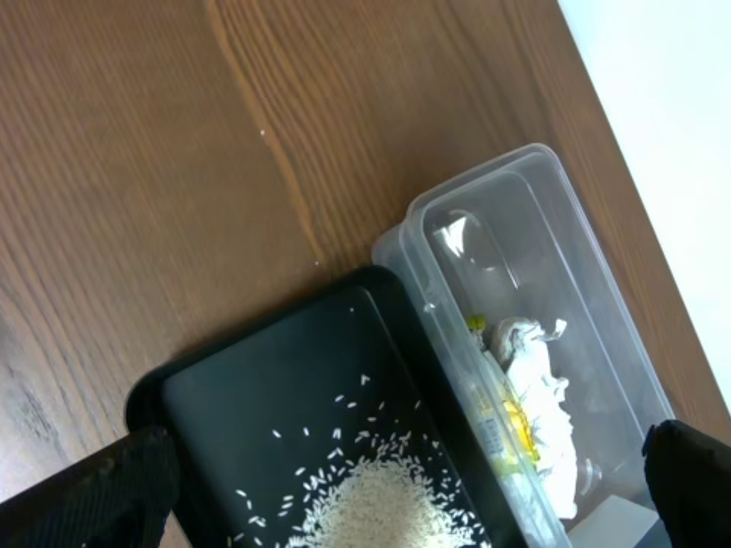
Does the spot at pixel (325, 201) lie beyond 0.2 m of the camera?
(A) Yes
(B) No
A
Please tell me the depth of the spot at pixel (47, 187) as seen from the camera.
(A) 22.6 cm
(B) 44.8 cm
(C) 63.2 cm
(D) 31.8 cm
D
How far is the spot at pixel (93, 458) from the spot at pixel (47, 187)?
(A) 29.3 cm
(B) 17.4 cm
A
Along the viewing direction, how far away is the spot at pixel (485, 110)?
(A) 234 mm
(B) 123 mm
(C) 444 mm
C
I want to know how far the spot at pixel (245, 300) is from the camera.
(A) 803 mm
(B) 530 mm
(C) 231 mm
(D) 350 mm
D
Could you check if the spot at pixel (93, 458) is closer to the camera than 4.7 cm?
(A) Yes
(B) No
B
